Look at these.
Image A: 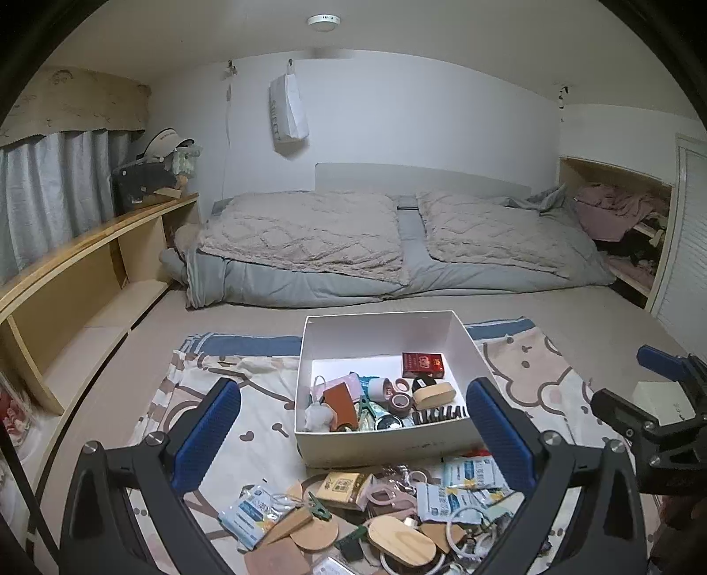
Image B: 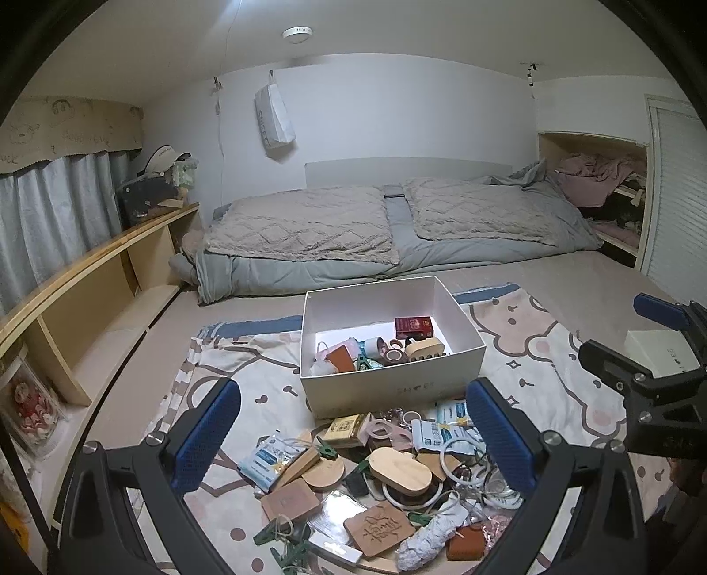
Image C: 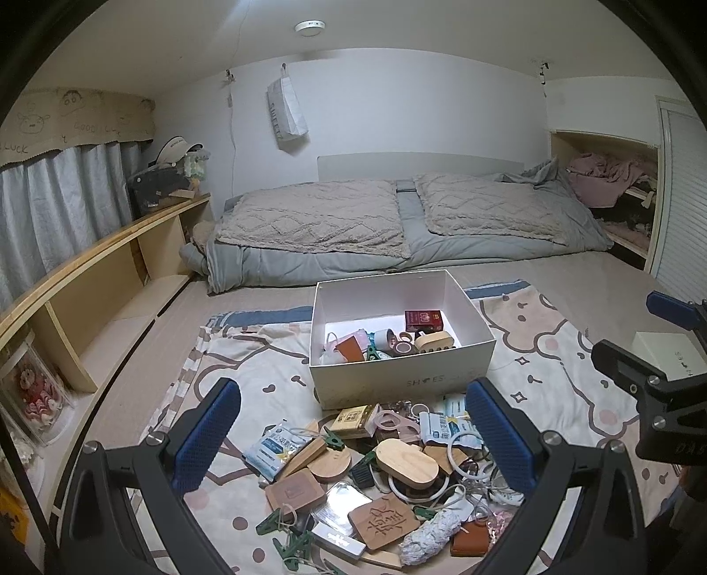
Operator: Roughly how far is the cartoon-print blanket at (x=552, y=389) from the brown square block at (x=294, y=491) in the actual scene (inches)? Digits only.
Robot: 18.9
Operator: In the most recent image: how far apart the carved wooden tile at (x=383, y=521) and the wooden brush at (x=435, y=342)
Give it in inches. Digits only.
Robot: 13.9
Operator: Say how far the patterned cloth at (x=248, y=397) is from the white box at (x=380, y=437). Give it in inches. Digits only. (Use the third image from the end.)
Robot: 11.5
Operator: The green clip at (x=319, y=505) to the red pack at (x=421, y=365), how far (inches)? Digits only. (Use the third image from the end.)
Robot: 13.6
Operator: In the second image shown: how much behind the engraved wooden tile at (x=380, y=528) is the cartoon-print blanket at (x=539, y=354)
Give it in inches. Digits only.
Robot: 9.8
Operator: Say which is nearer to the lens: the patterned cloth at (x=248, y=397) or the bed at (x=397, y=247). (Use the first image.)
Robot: patterned cloth
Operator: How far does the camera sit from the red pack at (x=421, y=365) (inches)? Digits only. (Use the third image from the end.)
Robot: 21.2
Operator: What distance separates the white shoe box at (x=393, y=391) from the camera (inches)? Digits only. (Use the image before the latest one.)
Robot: 16.7
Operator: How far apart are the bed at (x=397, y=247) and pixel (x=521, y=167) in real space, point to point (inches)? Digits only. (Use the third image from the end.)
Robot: 37.6
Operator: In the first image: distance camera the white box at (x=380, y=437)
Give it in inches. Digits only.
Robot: 12.6
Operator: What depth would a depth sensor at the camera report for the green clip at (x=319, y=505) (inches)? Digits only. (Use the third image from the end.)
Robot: 11.3
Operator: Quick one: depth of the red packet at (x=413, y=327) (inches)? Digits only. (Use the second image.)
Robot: 24.0
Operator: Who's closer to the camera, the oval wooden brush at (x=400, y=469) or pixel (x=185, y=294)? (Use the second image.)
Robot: oval wooden brush at (x=400, y=469)
